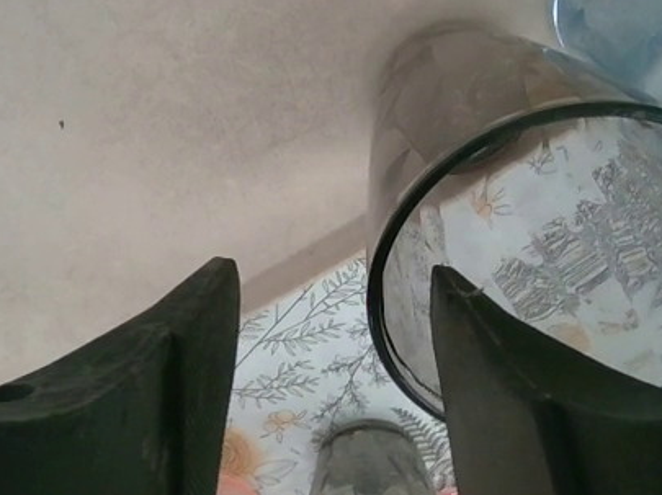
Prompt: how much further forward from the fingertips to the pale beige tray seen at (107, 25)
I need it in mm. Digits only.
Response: 121

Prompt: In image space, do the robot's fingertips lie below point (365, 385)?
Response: no

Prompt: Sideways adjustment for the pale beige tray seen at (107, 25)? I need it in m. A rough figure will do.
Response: left by 0.09

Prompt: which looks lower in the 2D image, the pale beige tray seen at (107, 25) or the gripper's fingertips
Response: the gripper's fingertips

